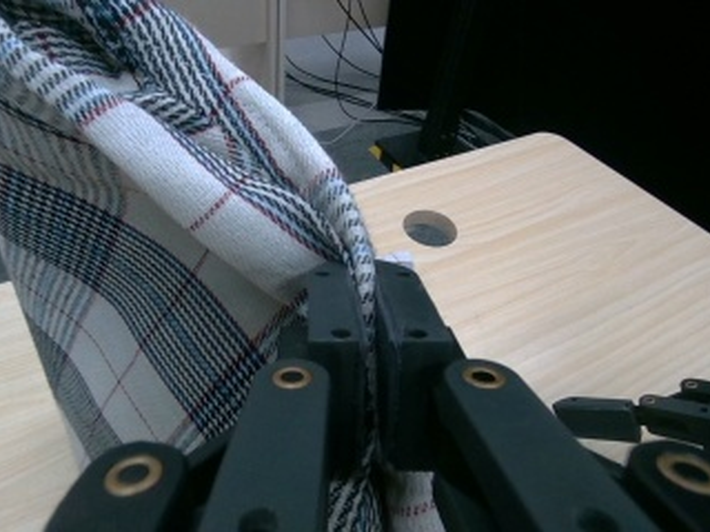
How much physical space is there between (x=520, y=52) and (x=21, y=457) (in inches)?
58.79

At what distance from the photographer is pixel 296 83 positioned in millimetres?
2048

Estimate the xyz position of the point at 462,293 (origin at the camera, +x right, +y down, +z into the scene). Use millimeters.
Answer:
(86, 22, 396)

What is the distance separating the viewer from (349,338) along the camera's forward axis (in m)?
0.079

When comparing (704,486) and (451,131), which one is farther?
(451,131)

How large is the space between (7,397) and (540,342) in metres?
0.369

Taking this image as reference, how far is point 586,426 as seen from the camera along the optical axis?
0.276 meters

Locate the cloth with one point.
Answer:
[127, 222]

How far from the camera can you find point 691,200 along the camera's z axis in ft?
3.723

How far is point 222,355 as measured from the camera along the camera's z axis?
135 millimetres

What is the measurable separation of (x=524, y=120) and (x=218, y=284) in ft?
5.044

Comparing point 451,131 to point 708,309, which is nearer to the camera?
point 708,309

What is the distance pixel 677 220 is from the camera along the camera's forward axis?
1.643 feet

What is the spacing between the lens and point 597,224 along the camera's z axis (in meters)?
0.481

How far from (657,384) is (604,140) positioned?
3.558 feet

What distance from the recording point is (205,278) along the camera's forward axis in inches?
4.96

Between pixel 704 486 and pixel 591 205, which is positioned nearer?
pixel 704 486

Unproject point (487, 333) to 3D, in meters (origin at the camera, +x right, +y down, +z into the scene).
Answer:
(0.098, 0.051, 0.370)
